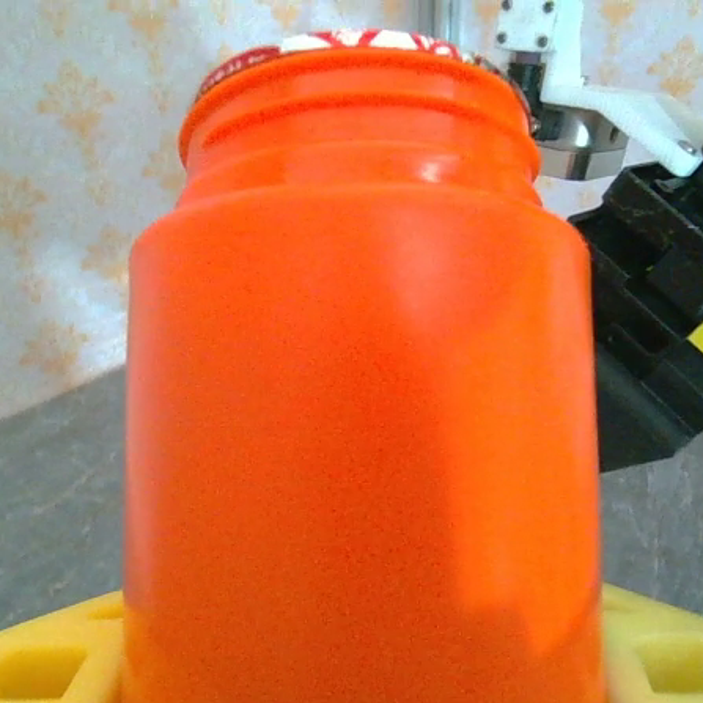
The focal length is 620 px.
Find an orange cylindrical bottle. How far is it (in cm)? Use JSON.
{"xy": [362, 464], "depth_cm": 5.1}
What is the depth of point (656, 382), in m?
0.16
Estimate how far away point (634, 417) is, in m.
0.16
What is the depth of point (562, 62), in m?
0.18
